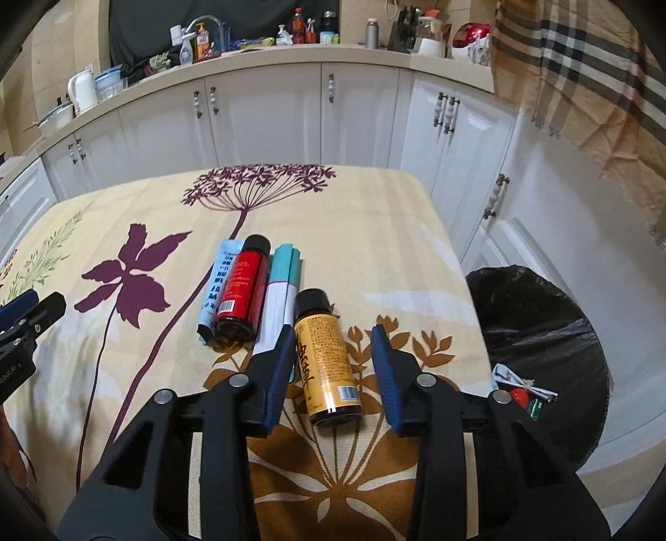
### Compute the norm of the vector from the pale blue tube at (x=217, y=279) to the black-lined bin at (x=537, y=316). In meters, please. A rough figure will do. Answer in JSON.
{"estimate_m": 0.39}

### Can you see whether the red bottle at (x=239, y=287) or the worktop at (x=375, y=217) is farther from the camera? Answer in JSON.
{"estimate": "worktop"}

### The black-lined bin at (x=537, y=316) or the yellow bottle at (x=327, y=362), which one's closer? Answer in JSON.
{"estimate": "yellow bottle"}

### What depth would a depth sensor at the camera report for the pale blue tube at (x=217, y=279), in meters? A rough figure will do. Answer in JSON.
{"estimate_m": 0.15}

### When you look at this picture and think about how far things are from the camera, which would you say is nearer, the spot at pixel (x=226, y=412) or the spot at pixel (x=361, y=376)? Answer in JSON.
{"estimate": "spot at pixel (x=226, y=412)"}

